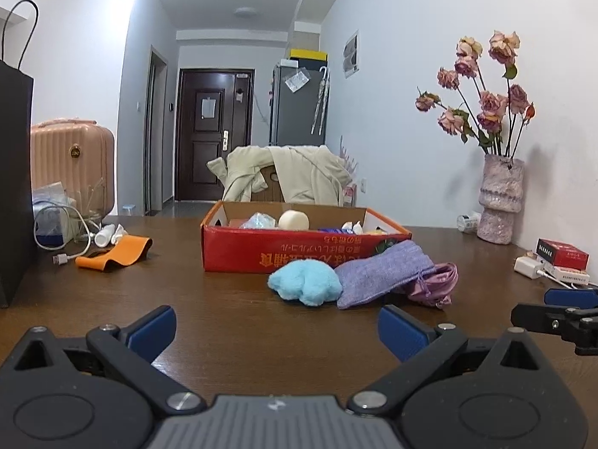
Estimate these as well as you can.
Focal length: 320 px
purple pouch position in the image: [382, 276]
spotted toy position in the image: not in view
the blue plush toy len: 0.093 m
